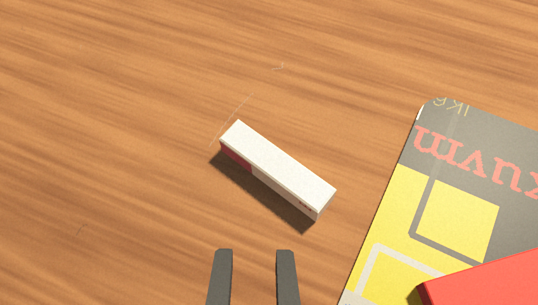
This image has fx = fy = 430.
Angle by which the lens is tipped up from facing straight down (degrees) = 26
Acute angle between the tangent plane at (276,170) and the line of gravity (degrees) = 90
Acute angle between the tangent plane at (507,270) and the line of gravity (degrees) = 90
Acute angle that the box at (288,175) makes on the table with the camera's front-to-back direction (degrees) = 47
